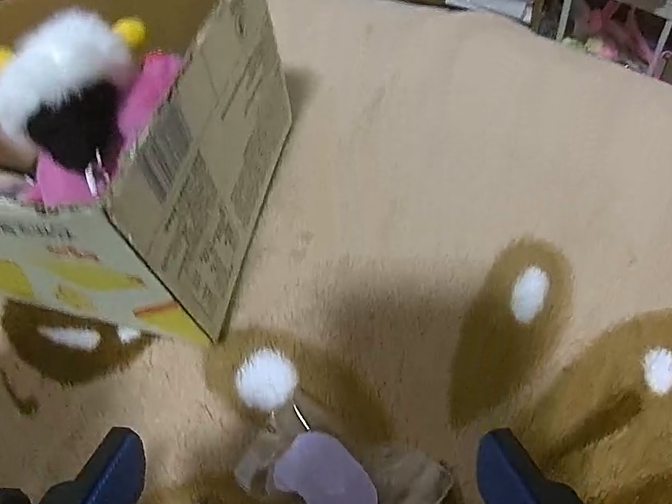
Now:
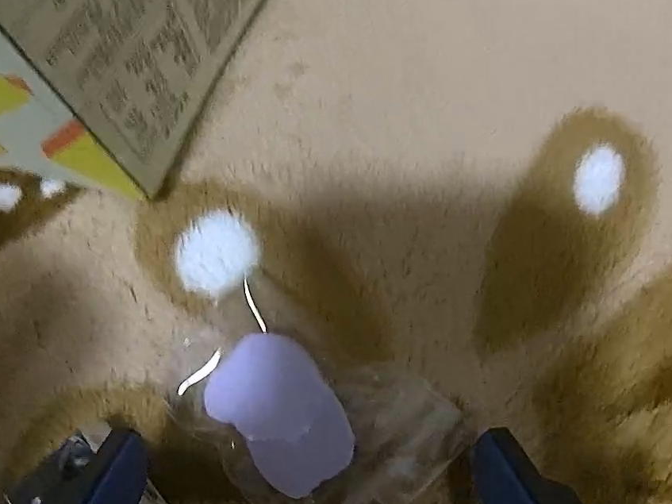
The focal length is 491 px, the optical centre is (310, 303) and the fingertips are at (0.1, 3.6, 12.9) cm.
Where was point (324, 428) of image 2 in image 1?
[355, 487]
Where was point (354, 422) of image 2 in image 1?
[375, 481]
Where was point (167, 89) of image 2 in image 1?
[222, 266]
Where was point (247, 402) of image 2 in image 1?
[301, 474]
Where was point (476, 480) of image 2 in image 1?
[476, 495]
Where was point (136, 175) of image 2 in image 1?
[206, 329]
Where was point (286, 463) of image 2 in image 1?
out of view
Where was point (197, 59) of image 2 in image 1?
[237, 237]
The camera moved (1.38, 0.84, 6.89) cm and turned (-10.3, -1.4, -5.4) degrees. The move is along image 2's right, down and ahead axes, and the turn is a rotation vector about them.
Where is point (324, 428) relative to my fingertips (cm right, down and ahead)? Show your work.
Same point in image 1: (355, 487)
Lens distortion: too large to triangulate
Depth by eye ≈ 11.9 cm
Right of the camera = (x - centre x) * depth / focal length = (324 - 310) * 11.9 / 491 = 0.3 cm
Down from the camera = (y - centre y) * depth / focal length = (428 - 303) * 11.9 / 491 = 3.0 cm
Offset = (right, down, depth) - fingertips = (0.3, 3.0, 11.9) - (0.1, 3.6, 12.9) = (0.2, -0.6, -1.0) cm
If I closed now, would that point be between the fingertips? yes
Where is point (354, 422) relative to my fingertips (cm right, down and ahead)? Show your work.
Same point in image 1: (375, 481)
Lens distortion: too large to triangulate
Depth by eye ≈ 12.4 cm
Right of the camera = (x - centre x) * depth / focal length = (354 - 310) * 12.4 / 491 = 1.1 cm
Down from the camera = (y - centre y) * depth / focal length = (422 - 303) * 12.4 / 491 = 3.0 cm
Offset = (right, down, depth) - fingertips = (1.1, 3.0, 12.4) - (0.1, 3.6, 12.9) = (1.0, -0.6, -0.5) cm
If I closed now, would that point be between the fingertips? yes
